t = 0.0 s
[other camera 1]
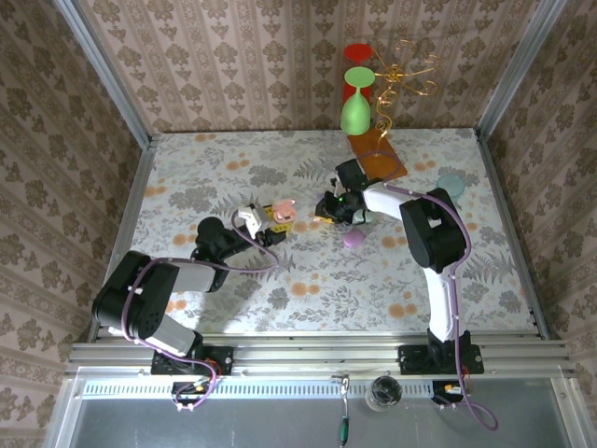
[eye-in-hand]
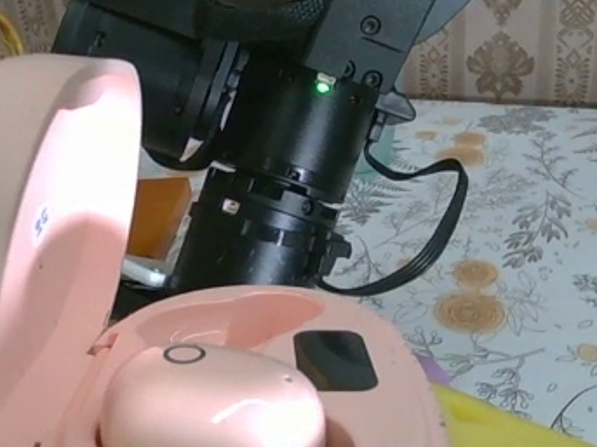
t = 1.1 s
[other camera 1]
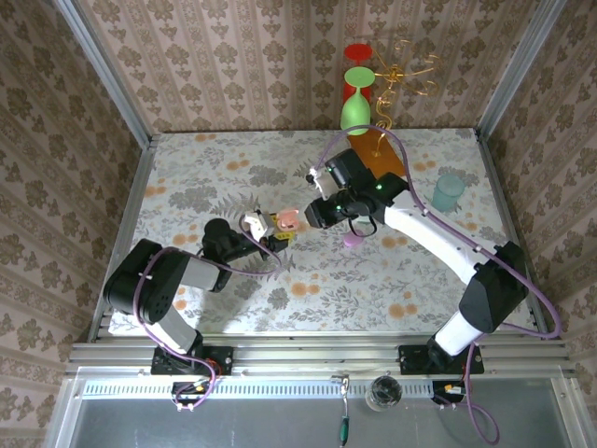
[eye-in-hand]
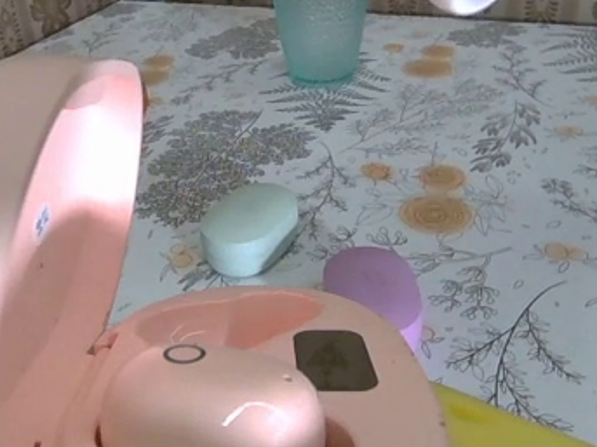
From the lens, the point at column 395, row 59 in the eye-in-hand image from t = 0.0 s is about 22.8 cm away.
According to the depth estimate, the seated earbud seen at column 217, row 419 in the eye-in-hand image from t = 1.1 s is 5.8 cm from the camera.
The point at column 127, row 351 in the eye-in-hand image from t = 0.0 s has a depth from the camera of 7.5 cm.
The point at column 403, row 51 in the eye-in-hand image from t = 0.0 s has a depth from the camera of 22.7 cm.
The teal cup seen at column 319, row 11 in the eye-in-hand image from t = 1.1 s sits 49.9 cm from the camera.
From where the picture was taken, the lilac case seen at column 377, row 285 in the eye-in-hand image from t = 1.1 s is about 29.5 cm away.
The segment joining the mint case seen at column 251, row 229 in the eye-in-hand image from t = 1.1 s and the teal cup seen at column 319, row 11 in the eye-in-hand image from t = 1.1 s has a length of 23.2 cm.
